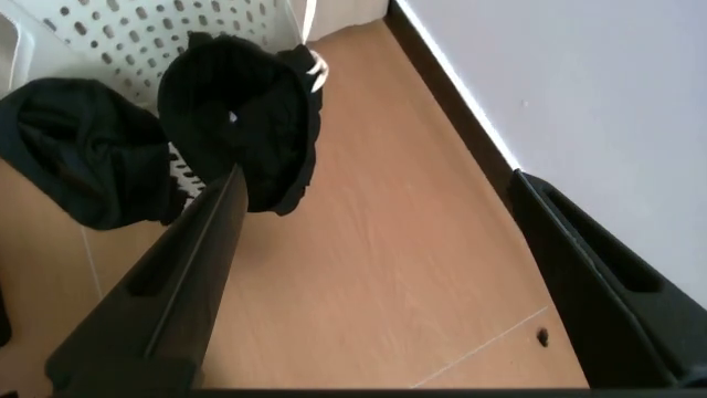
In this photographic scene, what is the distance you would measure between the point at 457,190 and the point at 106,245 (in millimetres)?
749

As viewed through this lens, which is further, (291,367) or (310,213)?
(310,213)

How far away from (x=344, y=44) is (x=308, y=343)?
0.729 metres

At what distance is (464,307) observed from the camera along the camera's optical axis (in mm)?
723

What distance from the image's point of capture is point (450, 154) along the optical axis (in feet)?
2.786

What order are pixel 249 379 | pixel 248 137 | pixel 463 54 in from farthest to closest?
pixel 463 54
pixel 249 379
pixel 248 137

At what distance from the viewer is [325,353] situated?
26.43 inches

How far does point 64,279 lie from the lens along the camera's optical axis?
0.682 meters

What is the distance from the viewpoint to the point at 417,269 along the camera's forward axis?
0.742 m

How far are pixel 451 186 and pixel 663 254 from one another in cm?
39.3

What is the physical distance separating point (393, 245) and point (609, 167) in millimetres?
401

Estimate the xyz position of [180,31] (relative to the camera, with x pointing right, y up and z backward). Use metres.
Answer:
(-0.339, 0.332, -0.702)

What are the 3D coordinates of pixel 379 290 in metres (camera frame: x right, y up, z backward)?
(0.055, -0.183, -0.721)

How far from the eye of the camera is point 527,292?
74.5 centimetres

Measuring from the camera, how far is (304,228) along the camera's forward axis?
2.476 feet

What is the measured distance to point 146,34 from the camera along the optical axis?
26.60 inches

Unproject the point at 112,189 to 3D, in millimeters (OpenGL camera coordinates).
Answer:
(-298, 12, -440)

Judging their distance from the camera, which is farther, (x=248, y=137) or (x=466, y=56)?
(x=466, y=56)

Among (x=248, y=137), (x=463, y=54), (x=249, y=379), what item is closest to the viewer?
(x=248, y=137)

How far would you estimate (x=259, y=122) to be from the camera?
1.442 ft

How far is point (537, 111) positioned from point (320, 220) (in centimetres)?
46.3

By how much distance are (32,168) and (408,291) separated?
0.634 meters

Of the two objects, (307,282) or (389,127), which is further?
(389,127)
